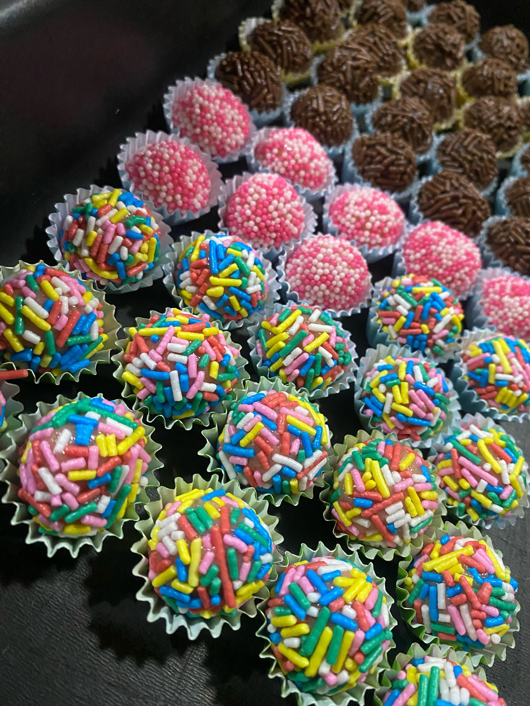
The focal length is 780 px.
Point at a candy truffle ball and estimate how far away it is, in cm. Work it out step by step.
Location: (83, 467)
Edges: (41, 531), (123, 404)
Apparent size = √((123 - 41)² + (531 - 404)²) = 151 px
Actual size ≈ 3.3 cm
Distance = focal length × actual size / apparent size = 780 × 3.3 / 151 = 17.0 cm
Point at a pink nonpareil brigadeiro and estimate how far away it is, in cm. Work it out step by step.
Location: (442, 256)
Edges: (409, 236), (476, 277)
Apparent size = √((476 - 409)² + (277 - 236)²) = 79 px
Actual size ≈ 2.5 cm
Distance = focal length × actual size / apparent size = 780 × 2.5 / 79 = 24.7 cm
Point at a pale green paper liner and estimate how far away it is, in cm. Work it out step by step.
Location: (143, 561)
Edges: (172, 633), (214, 475)
Apparent size = √((214 - 172)² + (633 - 475)²) = 163 px
Actual size ≈ 3.7 cm
Distance = focal length × actual size / apparent size = 780 × 3.7 / 163 = 17.7 cm
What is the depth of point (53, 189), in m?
0.219
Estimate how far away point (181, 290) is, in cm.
21.6
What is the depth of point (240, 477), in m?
0.191
